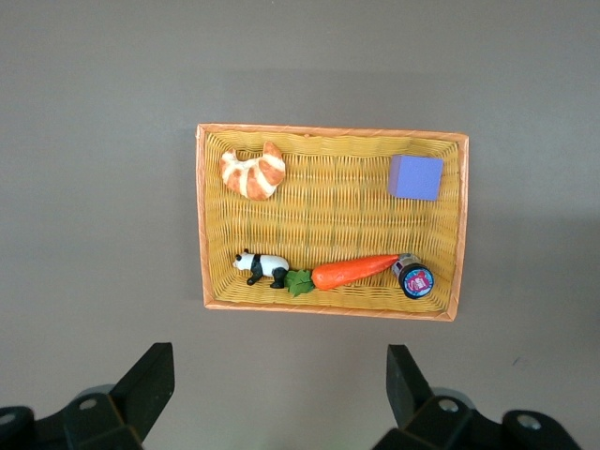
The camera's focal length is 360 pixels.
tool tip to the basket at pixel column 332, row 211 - 44.9 centimeters
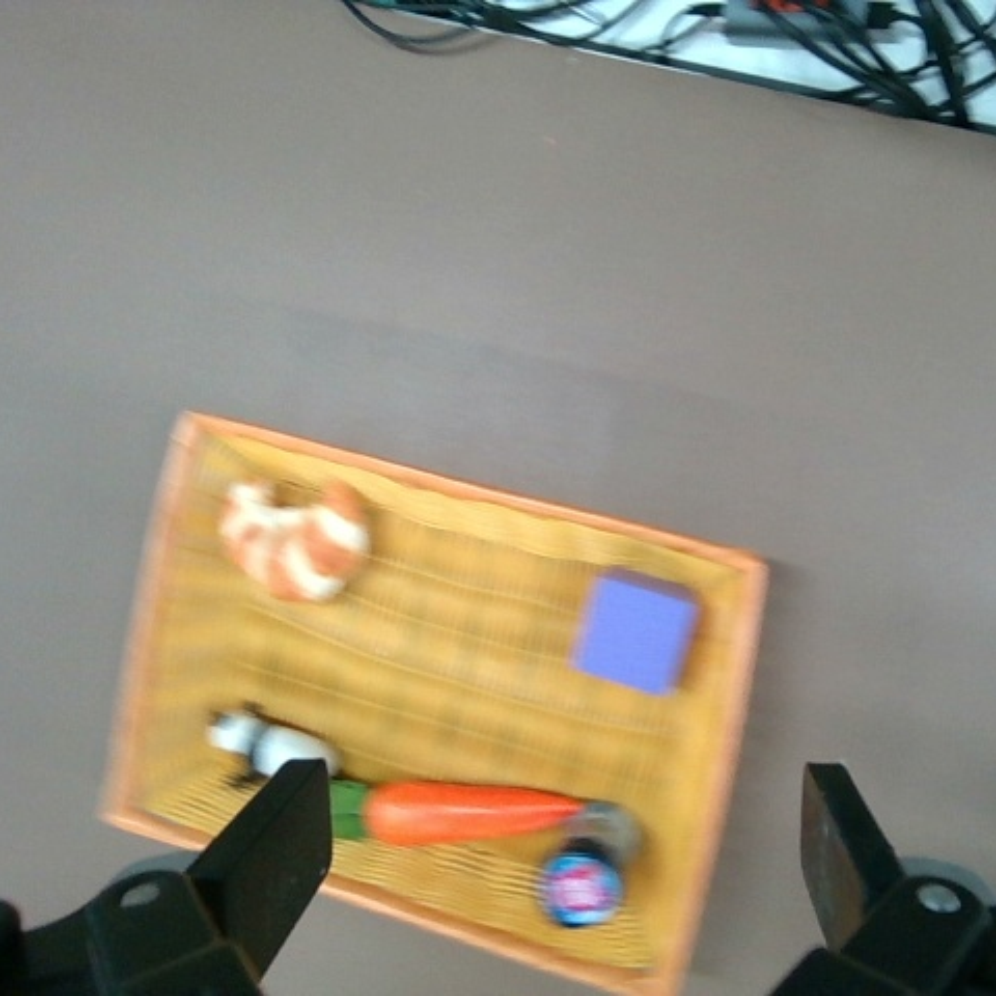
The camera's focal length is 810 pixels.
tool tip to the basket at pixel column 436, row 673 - 42.6 centimeters
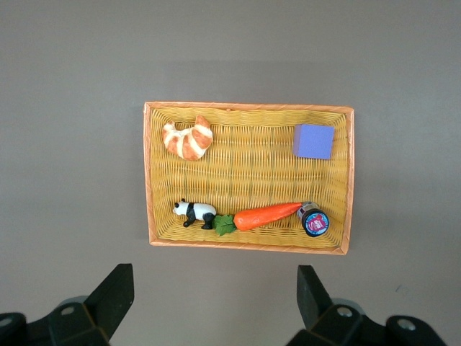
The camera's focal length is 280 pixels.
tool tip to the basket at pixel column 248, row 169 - 43.7 centimeters
